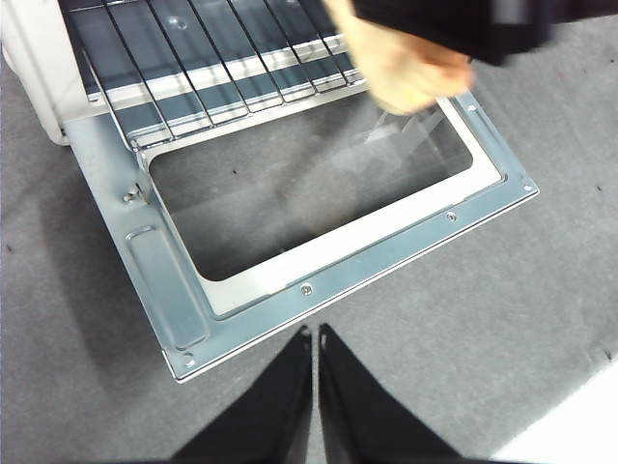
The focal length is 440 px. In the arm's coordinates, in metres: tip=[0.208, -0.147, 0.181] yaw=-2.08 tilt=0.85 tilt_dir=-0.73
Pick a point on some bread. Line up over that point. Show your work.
Bread: pixel (406, 68)
Going straight down, the gripper lands at: (254, 388)
Gap right in the picture ≈ 0.043 m
Gap up in the picture ≈ 0.122 m
Picture right, in the arm's axes = (cos(yaw), sin(yaw)) = (cos(-2.08), sin(-2.08)) = (-0.487, -0.873)
Picture up, in the arm's axes = (-sin(yaw), cos(yaw)) = (0.873, -0.487)
Move = gap right × picture right + gap up × picture up = 0.043 × (-0.487, -0.873) + 0.122 × (0.873, -0.487) = (0.086, -0.097) m
Target = tip + move = (0.208, -0.147) + (0.086, -0.097) = (0.294, -0.244) m
Length of the move = √(0.086² + (-0.097)²) = 0.130 m
Lined up to begin with (within 0.02 m)? 0.130 ≥ 0.02, so no
